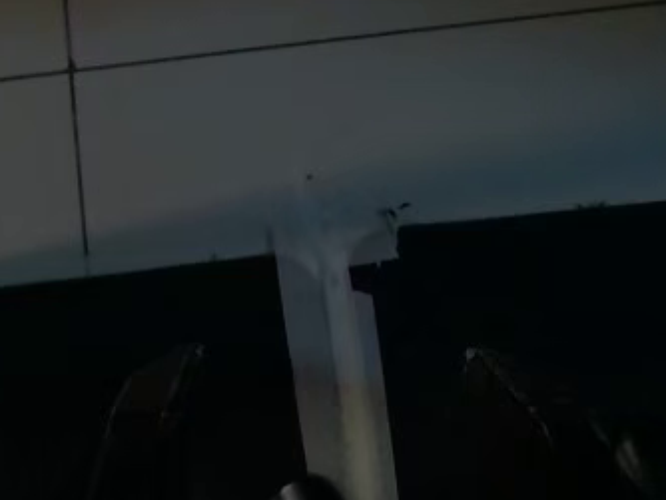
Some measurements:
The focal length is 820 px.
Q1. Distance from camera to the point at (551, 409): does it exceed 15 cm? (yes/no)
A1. No.

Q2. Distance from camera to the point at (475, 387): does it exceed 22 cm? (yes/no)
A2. No.

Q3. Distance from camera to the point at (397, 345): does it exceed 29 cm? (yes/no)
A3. Yes.

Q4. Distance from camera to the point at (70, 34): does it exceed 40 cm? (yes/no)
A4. Yes.

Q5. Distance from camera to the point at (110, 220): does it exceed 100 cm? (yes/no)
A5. No.

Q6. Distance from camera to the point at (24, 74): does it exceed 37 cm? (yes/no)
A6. Yes.

